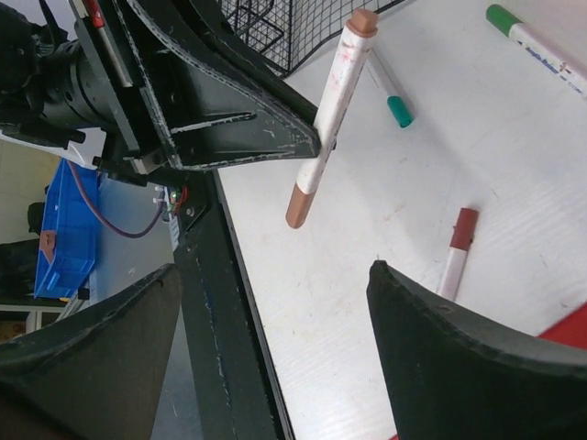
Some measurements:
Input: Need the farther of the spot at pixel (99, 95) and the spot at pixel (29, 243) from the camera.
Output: spot at pixel (29, 243)
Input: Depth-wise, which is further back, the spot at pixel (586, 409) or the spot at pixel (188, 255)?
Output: spot at pixel (188, 255)
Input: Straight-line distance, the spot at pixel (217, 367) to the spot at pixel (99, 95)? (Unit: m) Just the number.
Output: 0.365
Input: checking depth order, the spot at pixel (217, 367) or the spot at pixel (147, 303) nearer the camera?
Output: spot at pixel (147, 303)
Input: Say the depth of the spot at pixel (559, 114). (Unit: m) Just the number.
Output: 0.271
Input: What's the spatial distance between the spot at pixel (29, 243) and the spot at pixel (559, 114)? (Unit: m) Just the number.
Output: 2.818
